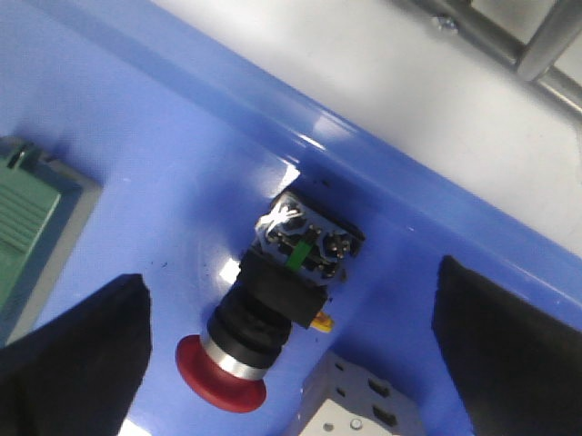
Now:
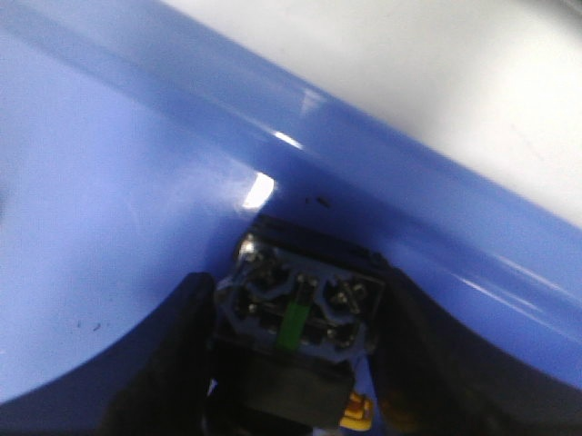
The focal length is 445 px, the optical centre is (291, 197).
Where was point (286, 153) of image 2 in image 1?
[308, 149]
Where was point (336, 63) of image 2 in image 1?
[344, 91]
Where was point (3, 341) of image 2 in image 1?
[101, 273]
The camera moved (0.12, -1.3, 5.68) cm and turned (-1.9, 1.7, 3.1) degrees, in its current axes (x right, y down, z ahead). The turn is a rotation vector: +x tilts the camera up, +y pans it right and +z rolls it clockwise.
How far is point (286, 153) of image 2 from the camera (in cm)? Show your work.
Same point in image 1: (308, 149)
Lens distortion: small
Without the rotation = (308, 149) rotated by (1.9, -1.7, -3.1) degrees = (292, 134)
Disparity in y = 134 - 153 = -19 px
Pixels from centre = 134 - 197 = -63 px
Depth = (focal length * move down - pixels from centre * move ahead) / disparity = (445 * (-1.3) - (-63) * 5.68) / (-19) = (-578.5 - (-357.84)) / (-19) = -220.66 / (-19) = 11.6 cm
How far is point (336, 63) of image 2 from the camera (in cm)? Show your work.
Same point in image 1: (344, 91)
Lens distortion: small
Without the rotation = (344, 91) rotated by (1.9, -1.7, -3.1) degrees = (325, 73)
Disparity in x = 325 - 336 = -11 px
Pixels from centre = 325 - 291 = 34 px
Depth = (focal length * move right - pixels from centre * move ahead) / disparity = (445 * 0.12 - 34 * 5.68) / (-11) = (53.4 - 193.12) / (-11) = -139.72 / (-11) = 12.7 cm
